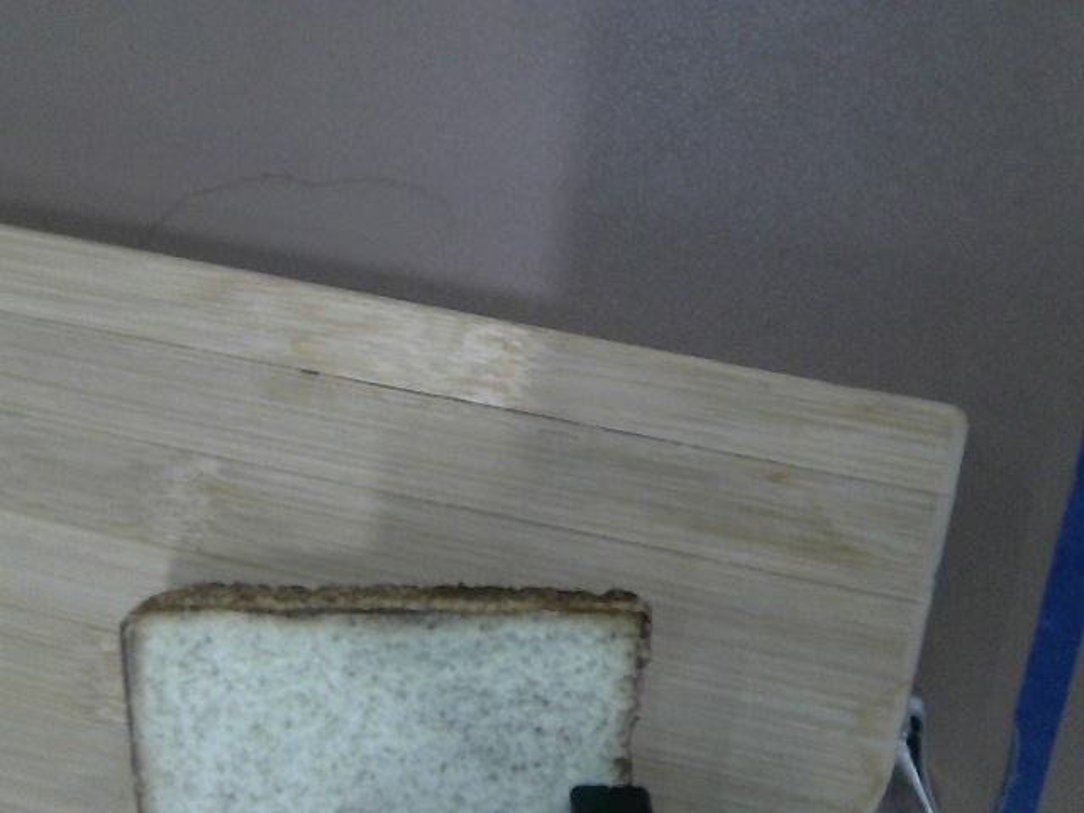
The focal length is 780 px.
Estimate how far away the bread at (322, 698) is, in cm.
15.2
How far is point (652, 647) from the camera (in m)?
0.17
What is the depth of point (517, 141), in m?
0.18
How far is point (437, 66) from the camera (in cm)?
18.3
